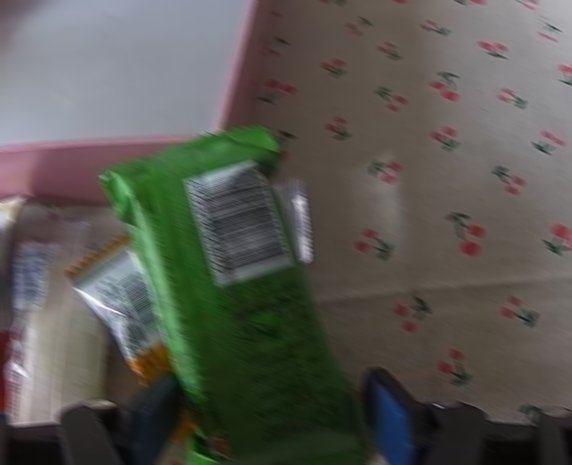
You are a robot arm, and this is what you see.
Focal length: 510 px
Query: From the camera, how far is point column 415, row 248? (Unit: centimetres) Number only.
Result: 18.8
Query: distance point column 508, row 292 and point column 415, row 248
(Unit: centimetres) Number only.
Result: 3.9
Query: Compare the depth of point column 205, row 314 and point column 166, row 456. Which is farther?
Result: point column 166, row 456
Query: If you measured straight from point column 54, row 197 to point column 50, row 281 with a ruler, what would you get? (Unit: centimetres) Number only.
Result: 4.9
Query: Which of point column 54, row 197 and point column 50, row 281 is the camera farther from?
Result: point column 54, row 197
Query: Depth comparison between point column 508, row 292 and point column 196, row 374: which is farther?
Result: point column 508, row 292
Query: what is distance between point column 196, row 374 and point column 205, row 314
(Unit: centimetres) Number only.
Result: 1.6
